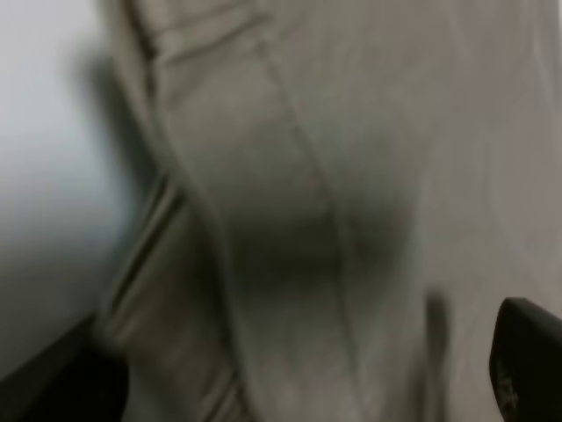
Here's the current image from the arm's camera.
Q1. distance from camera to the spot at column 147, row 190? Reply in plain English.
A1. The spot at column 147, row 190 has a depth from the camera of 124 millimetres.

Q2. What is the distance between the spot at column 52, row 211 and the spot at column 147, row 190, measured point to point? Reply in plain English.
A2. The 3D distance between the spot at column 52, row 211 and the spot at column 147, row 190 comes to 23 millimetres.

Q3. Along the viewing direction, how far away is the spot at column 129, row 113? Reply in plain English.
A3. The distance from the camera to the spot at column 129, row 113 is 123 millimetres.

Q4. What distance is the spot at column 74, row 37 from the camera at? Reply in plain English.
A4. The distance from the camera to the spot at column 74, row 37 is 115 millimetres.

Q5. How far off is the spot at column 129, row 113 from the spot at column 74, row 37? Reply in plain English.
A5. The spot at column 129, row 113 lies at a distance from the spot at column 74, row 37 of about 19 millimetres.

